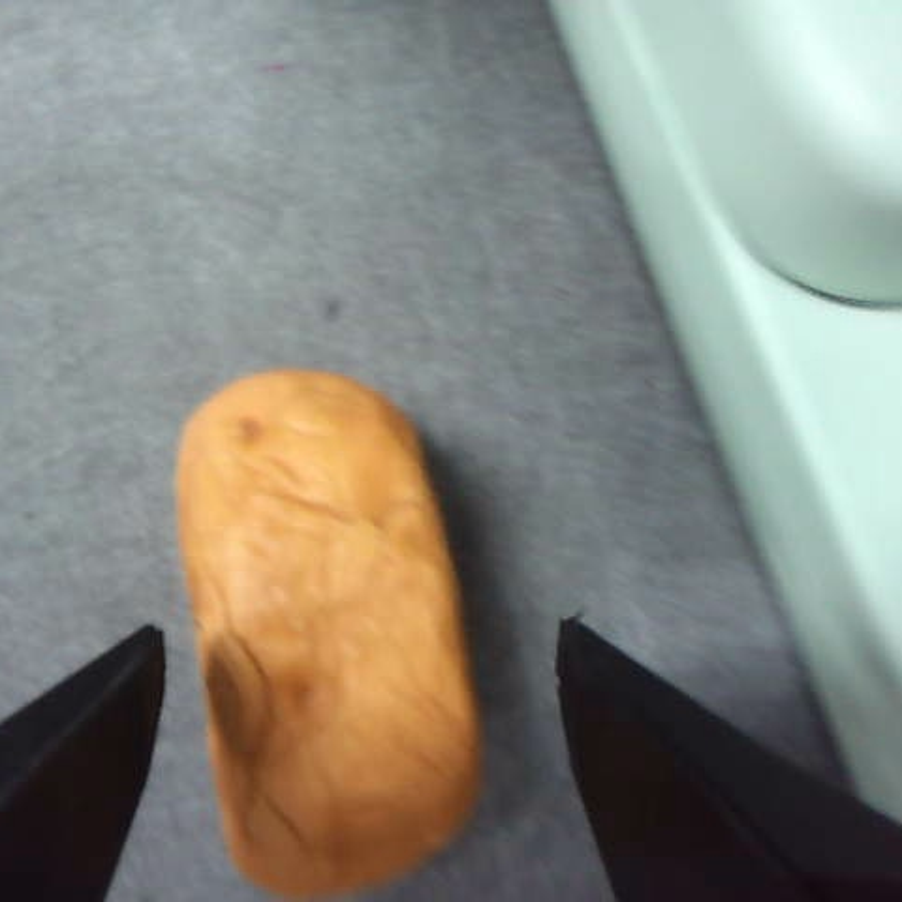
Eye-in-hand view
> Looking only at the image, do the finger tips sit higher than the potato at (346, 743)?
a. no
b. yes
b. yes
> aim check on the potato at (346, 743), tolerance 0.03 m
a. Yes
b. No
a. Yes
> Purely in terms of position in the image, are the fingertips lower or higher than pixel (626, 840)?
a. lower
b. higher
b. higher
